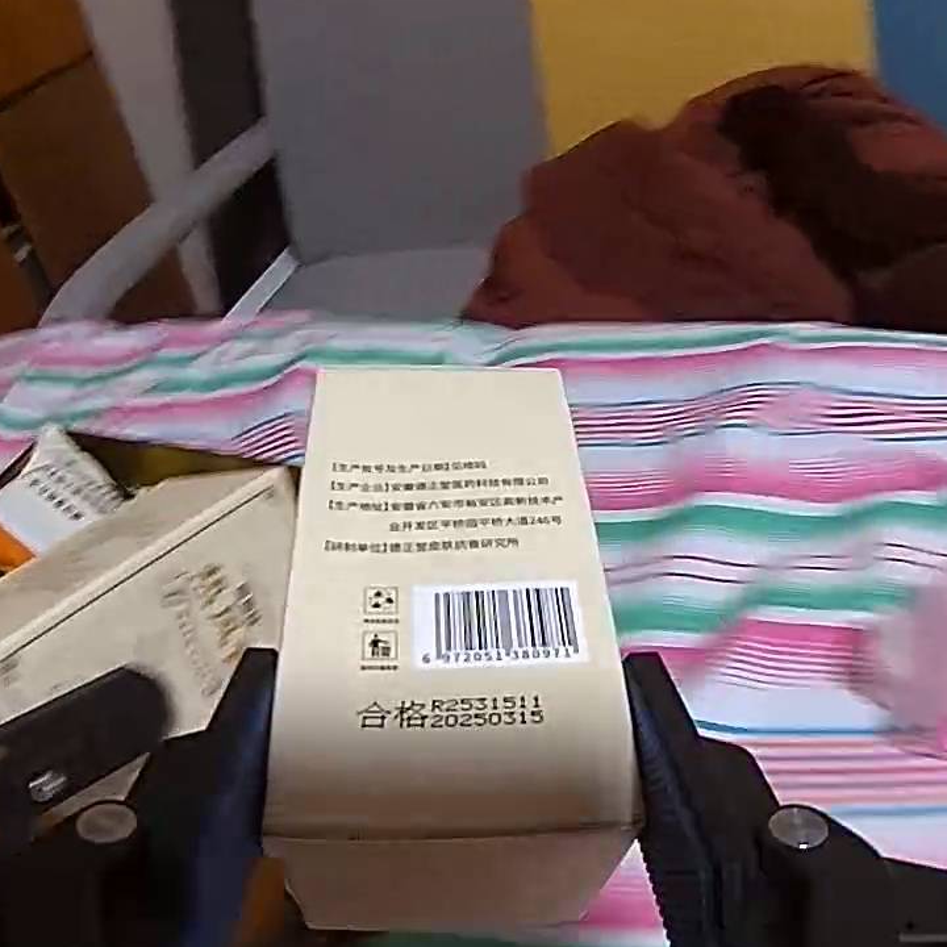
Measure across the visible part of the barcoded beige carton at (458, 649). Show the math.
Physical size ≈ 4.8 cm
Edges: (280, 649), (617, 649)
Size in the image = 617 − 280 = 337 px
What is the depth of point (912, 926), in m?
0.063
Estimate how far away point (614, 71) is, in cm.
80.9
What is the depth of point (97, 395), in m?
0.510
